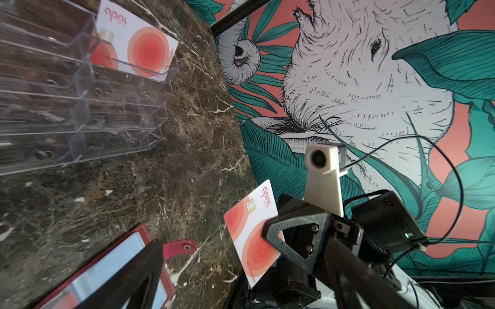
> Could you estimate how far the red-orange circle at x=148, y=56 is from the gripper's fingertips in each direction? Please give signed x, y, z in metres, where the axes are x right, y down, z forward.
(-0.112, -0.156, 0.115)
